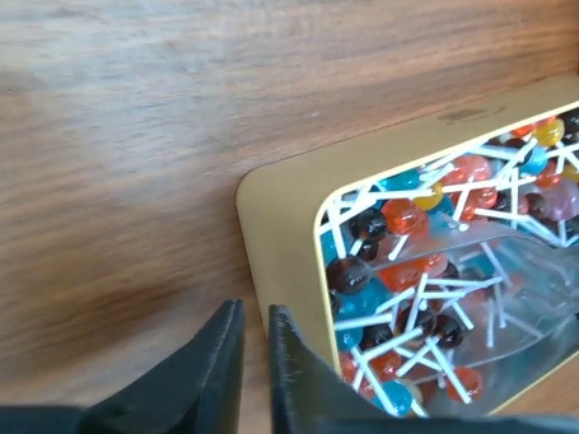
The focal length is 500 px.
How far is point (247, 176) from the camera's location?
17.5 cm

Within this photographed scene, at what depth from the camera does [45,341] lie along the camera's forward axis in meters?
0.152

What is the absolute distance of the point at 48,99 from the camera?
0.140 m

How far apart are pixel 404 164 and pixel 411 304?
0.233 ft

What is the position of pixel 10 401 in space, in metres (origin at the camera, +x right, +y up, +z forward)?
(-0.087, -0.058, 0.151)

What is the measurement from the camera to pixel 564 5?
9.62 inches

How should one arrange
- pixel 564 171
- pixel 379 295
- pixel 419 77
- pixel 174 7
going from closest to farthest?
pixel 174 7
pixel 379 295
pixel 419 77
pixel 564 171

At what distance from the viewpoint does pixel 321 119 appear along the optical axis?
0.187 m

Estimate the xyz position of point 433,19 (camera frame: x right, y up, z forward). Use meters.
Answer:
(0.059, 0.080, 0.204)

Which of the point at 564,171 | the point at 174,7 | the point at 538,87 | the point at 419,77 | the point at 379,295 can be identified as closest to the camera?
the point at 174,7

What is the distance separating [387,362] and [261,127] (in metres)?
0.102

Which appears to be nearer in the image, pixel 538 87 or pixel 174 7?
pixel 174 7

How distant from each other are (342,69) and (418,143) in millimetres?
42

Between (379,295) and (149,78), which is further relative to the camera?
(379,295)

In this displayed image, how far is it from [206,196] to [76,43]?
61 mm

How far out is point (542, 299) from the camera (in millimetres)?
208

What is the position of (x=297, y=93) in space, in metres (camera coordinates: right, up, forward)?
(0.003, 0.044, 0.180)

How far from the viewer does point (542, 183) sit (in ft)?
0.797

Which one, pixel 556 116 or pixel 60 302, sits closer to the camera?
pixel 60 302

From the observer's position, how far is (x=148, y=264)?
6.48 inches

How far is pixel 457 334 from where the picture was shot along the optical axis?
0.675 ft

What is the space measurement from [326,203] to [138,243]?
0.067 m

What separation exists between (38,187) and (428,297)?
0.476 ft
